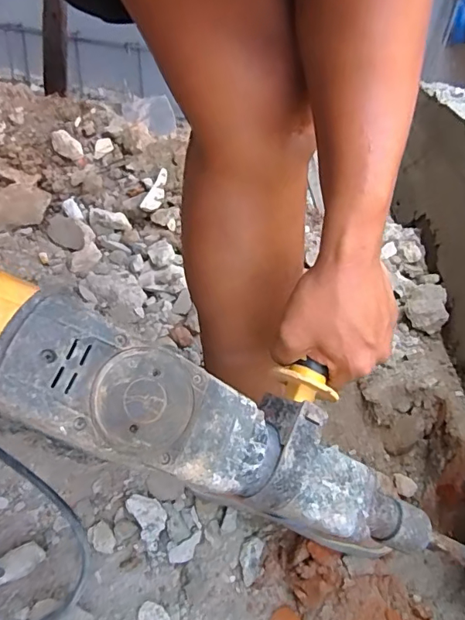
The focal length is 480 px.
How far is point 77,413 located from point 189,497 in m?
0.35

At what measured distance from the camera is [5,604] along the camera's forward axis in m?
0.48

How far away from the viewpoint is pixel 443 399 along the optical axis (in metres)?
0.59

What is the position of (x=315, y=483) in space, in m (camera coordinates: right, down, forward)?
(0.059, 0.124, 0.330)

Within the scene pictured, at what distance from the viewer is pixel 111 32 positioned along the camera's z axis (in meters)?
1.57

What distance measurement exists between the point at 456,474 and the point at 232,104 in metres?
0.45

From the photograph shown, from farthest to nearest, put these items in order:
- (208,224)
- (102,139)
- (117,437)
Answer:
(102,139)
(208,224)
(117,437)

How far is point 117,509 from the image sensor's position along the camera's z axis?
0.56m

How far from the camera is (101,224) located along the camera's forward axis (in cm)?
78.6

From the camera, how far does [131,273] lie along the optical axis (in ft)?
2.40

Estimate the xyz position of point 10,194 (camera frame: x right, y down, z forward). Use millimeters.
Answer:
(-365, -188, 820)

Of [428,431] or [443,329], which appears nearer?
[428,431]

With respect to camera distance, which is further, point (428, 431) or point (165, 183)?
point (165, 183)

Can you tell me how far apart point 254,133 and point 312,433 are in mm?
233

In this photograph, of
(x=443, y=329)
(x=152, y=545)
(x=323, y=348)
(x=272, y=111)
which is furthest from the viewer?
(x=443, y=329)

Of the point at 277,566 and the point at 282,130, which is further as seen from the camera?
the point at 277,566

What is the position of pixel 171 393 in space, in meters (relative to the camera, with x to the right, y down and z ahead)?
(-0.036, 0.050, 0.284)

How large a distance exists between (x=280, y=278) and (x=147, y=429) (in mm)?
213

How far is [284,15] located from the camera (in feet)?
1.10

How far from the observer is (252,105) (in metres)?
0.37

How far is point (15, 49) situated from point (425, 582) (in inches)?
74.51

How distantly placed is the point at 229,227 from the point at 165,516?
340mm

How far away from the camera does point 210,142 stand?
0.39 meters
